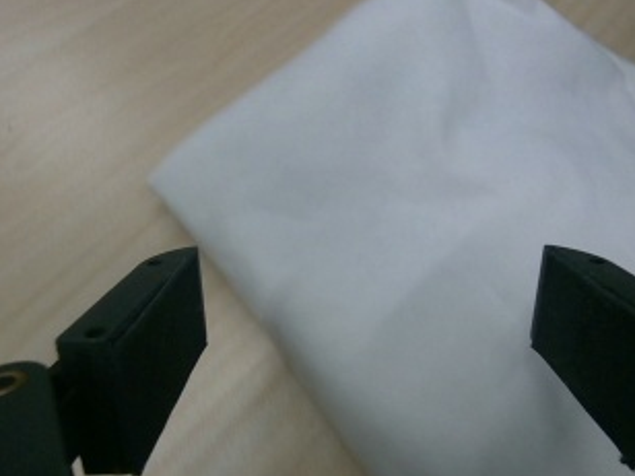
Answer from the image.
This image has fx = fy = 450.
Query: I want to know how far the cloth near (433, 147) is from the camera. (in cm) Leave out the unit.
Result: 13.5
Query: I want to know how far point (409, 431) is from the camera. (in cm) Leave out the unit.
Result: 10.8
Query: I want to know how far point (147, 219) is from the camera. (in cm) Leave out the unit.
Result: 16.8
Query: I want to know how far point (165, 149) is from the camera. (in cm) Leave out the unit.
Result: 18.2
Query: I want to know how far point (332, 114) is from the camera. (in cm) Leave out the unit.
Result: 13.8
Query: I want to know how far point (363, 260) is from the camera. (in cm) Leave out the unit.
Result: 12.5
